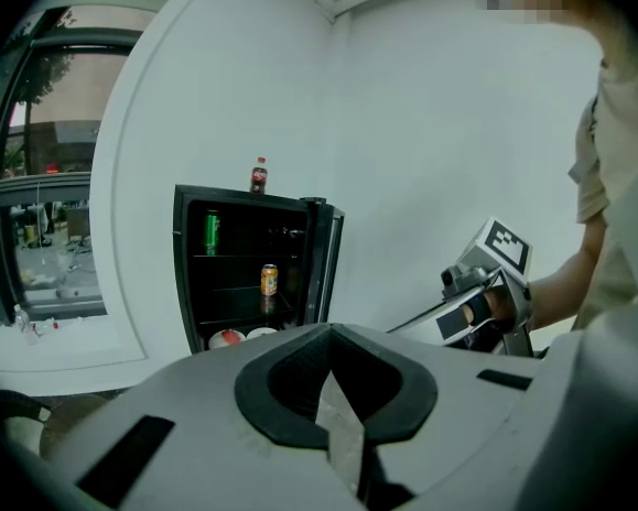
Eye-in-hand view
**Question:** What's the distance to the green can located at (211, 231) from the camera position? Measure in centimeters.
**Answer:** 45.2 centimeters

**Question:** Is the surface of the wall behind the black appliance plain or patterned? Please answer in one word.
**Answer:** Plain

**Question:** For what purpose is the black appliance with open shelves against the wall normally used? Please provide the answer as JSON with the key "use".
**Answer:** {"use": "keeping food and drinks cold"}

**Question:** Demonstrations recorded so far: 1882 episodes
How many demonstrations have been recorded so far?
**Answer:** 1882 episodes

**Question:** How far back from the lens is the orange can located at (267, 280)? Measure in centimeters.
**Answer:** 61.4 centimeters

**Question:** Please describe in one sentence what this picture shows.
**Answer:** The picture shows a small open black refrigerator containing drink cans, with a bottle on top of it, a window to the left, and a person holding a device on the right.

